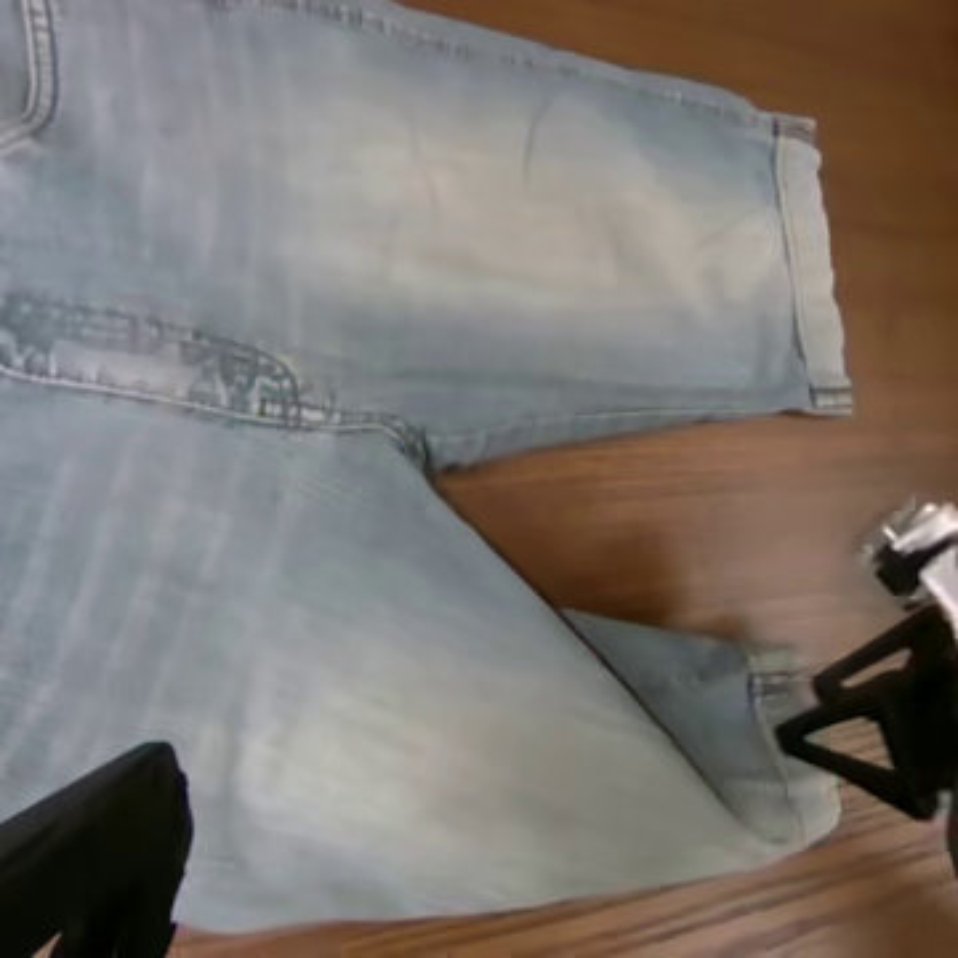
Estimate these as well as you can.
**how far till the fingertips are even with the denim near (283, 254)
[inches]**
14.0 inches

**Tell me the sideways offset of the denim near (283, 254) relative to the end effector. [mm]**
144 millimetres left

